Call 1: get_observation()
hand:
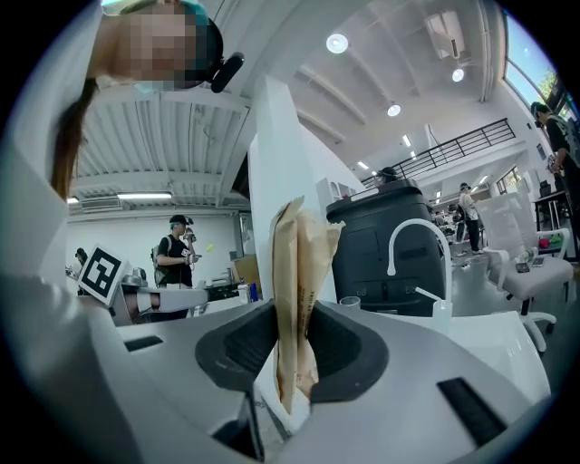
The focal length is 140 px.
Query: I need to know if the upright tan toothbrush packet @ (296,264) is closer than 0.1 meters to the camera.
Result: yes
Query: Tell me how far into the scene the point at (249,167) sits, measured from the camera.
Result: Estimated at 1.667 meters.
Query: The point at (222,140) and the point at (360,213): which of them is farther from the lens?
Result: It would be the point at (222,140).
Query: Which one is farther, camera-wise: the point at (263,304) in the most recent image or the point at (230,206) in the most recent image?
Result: The point at (230,206) in the most recent image, it's more distant.
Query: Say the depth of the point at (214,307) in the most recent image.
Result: Its depth is about 0.898 meters.
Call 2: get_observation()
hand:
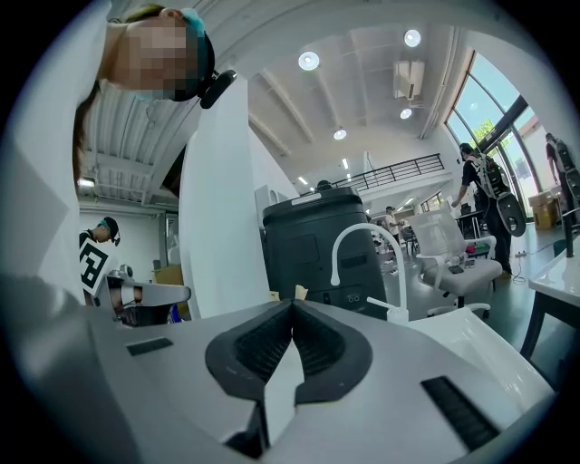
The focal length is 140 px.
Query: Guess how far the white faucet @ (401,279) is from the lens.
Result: I'd say 0.264 meters.
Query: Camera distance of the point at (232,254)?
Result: The camera is 0.473 meters from the point at (232,254).
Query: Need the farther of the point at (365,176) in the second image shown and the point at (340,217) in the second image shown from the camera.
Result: It's the point at (365,176) in the second image shown.
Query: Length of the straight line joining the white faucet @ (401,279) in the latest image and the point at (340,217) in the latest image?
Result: It comes to 0.371 meters.
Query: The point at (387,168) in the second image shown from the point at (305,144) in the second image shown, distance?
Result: Around 3.501 meters, point to point.
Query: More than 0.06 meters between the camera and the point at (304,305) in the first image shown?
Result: yes
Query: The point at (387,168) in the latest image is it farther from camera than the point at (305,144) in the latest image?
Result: no
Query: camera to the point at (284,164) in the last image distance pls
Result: Depth: 5.876 meters.
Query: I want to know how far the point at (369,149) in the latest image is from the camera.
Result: Estimated at 4.669 meters.
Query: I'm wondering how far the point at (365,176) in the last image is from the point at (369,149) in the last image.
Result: roughly 1.121 meters
